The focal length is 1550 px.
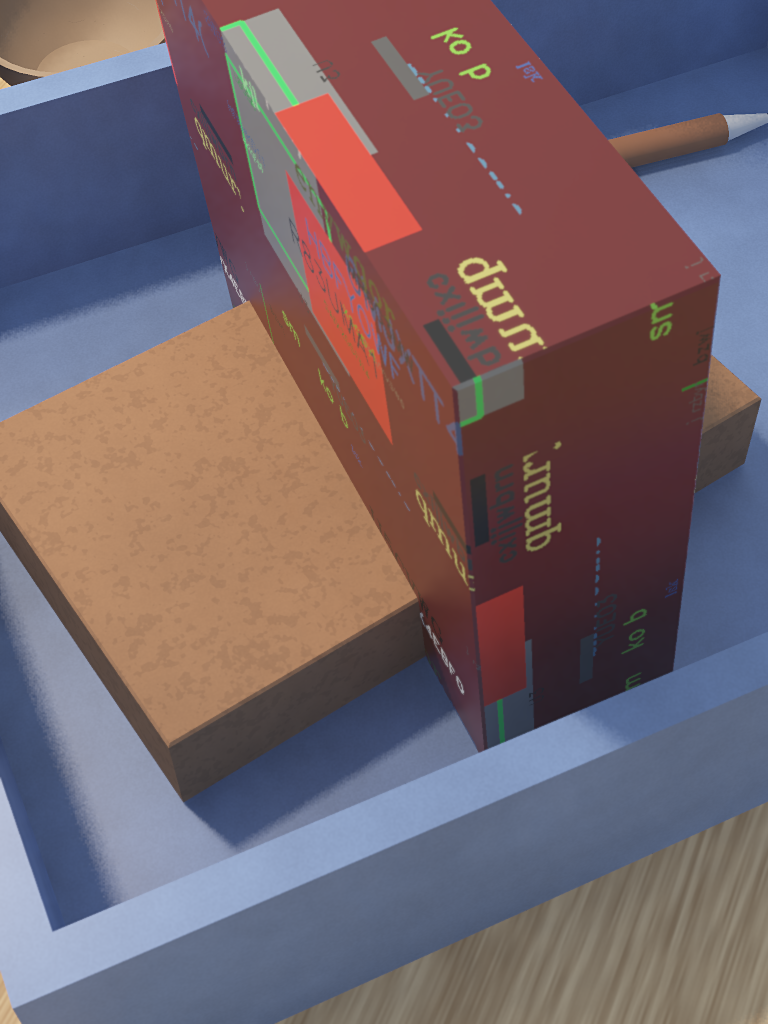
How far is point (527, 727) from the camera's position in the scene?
432 millimetres

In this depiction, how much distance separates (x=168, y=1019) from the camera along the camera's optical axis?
0.37 m

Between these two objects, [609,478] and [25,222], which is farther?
[25,222]

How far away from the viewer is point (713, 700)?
37.0cm

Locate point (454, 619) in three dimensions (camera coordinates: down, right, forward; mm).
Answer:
(27, 18, 397)

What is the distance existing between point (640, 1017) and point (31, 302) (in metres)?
0.32

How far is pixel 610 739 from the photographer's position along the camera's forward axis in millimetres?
364

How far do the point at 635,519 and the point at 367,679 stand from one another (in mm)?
112

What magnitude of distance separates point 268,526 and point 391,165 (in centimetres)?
14.0

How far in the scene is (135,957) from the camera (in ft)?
1.10

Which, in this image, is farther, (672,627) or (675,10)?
(675,10)

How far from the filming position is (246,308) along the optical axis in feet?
1.66

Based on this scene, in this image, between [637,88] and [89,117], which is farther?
[637,88]

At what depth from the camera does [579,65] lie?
600mm

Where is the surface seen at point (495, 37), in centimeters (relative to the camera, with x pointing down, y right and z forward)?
(-11.1, 2.6, 36.4)

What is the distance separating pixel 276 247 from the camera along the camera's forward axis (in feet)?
1.39

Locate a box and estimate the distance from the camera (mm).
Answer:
(466, 327), 313 mm

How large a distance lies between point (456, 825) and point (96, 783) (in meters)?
0.13
